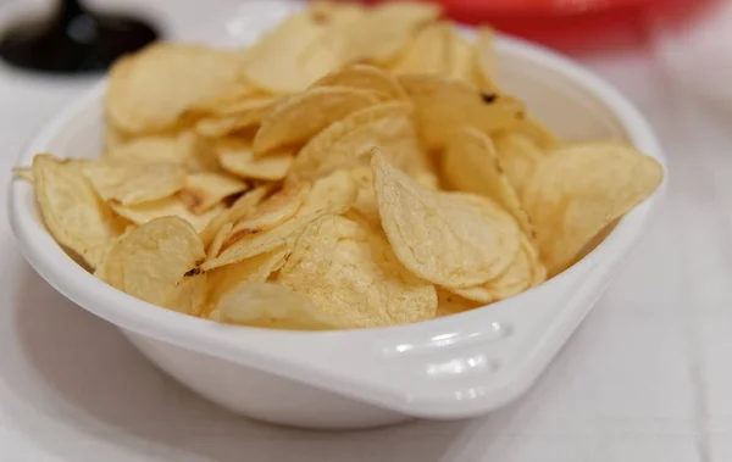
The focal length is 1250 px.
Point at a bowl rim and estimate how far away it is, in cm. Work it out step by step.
Position in the image: (364, 339)
Edges: (51, 285), (642, 232)
Size in pixels = √((642 − 51)² + (285 − 232)²) = 593 px
Actual size ≈ 16.0 cm
Distance from the camera = focal length × actual size / size in pixels = 1250 × 16.0 / 593 = 33.7 cm
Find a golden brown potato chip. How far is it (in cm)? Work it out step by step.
Position in the image: (355, 276)
Edges: (294, 246), (433, 316)
Size in pixels = √((433 − 294)² + (316 − 246)²) = 156 px
Actual size ≈ 4.4 cm
Distance from the camera = focal length × actual size / size in pixels = 1250 × 4.4 / 156 = 35.3 cm
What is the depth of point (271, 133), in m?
0.395
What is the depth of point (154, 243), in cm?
36.2
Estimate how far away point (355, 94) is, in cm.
39.2
